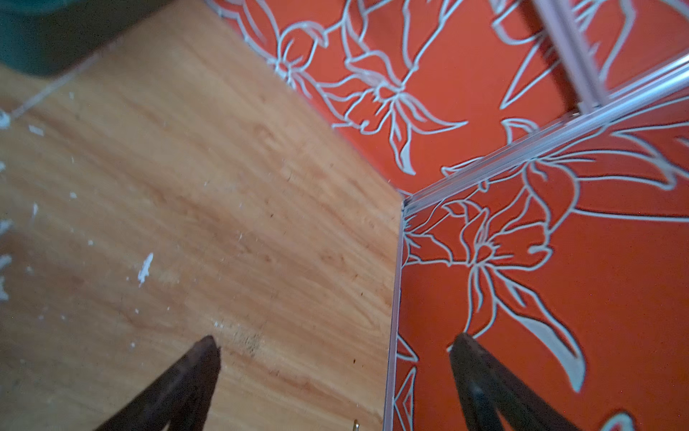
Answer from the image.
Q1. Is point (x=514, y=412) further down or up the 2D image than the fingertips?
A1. down

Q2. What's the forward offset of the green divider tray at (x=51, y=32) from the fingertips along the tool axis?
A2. 202mm

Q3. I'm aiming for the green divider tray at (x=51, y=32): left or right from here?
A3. left

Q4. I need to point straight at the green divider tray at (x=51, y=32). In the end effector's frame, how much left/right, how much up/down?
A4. left by 254mm, up by 123mm

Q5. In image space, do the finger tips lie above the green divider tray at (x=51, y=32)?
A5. no

